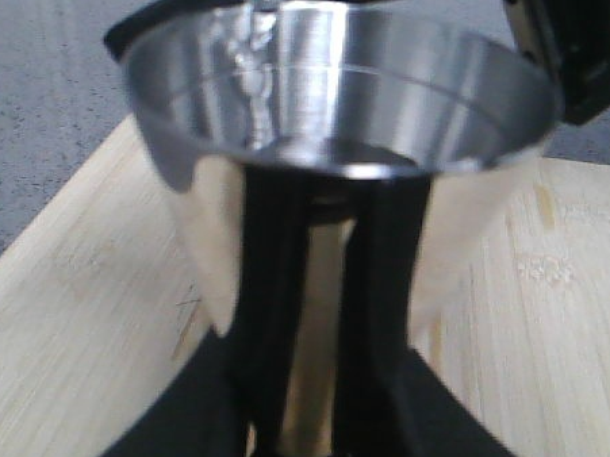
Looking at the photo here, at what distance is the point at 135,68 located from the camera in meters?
0.092

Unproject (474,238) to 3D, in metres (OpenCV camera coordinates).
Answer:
(0.022, 0.001, 0.086)

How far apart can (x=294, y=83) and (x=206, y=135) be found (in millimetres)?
20

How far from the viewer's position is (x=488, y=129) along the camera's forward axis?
11.6cm

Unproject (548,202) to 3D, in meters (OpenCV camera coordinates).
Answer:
(0.101, -0.011, 0.278)

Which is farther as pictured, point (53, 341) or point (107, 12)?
point (107, 12)

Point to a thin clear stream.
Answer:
(259,46)

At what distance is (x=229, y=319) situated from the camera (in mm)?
81

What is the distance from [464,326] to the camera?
0.715 feet

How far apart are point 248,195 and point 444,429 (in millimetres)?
34

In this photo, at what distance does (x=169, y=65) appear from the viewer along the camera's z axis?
9.8cm

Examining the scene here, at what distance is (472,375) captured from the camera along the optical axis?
0.664 feet

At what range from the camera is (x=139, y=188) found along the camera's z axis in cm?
27.1

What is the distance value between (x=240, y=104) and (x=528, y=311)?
5.85 inches

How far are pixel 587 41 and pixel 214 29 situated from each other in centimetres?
7.6

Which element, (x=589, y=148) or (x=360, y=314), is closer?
(x=360, y=314)

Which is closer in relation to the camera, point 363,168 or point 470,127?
point 363,168

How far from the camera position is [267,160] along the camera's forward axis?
63 mm
